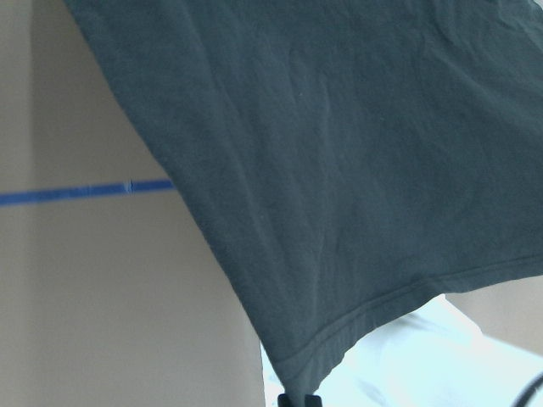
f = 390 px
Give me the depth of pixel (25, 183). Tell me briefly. Depth: 0.315 m.
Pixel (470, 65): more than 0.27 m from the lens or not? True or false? true
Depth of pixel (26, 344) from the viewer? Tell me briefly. About 0.321 m from the camera.
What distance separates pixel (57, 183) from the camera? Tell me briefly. 0.324 m.
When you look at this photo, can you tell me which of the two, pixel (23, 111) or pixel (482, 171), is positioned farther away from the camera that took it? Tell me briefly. It would be pixel (482, 171).
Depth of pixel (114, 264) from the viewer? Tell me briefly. About 0.344 m from the camera.
